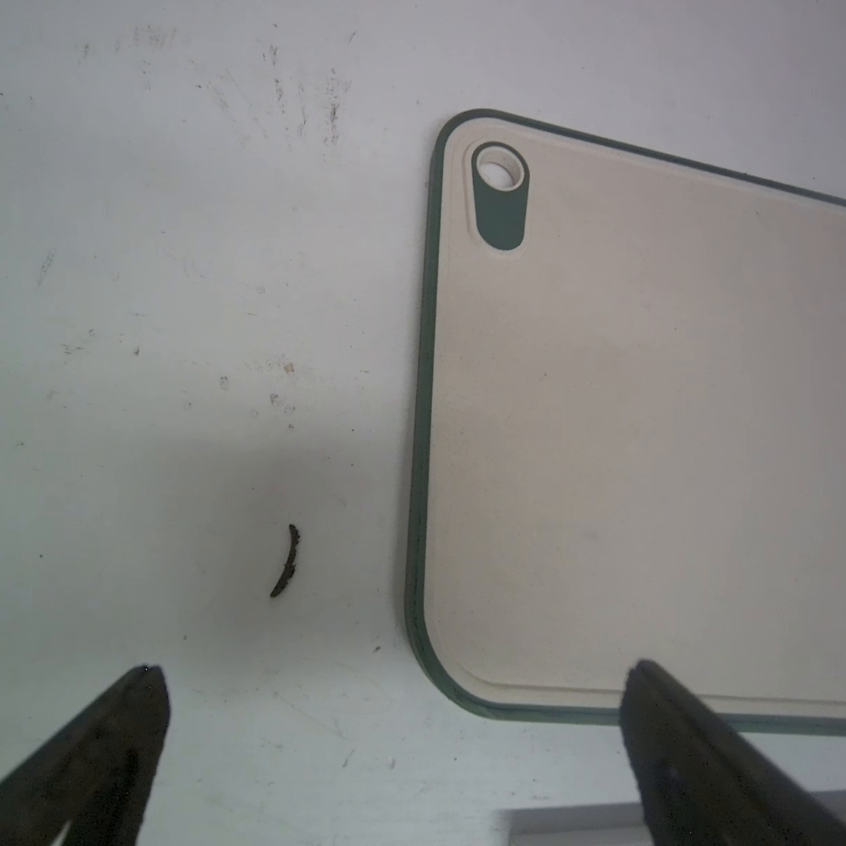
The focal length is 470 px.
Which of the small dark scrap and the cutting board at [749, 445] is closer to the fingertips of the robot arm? small dark scrap
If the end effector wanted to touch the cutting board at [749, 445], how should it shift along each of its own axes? right 17.5 cm, then down 3.0 cm, then forward 14.2 cm
